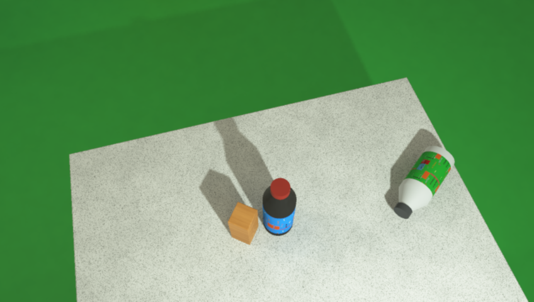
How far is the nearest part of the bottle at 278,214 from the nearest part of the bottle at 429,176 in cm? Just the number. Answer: 18.0
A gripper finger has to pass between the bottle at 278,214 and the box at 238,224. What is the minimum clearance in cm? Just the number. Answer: 1.0
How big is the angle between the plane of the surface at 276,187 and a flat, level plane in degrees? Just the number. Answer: 0
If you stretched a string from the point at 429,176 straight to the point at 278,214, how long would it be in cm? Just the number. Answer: 29.3
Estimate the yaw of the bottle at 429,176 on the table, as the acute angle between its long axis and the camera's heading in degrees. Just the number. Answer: 39
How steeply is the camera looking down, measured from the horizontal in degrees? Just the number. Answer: 62
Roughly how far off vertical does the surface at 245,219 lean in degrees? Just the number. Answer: 90
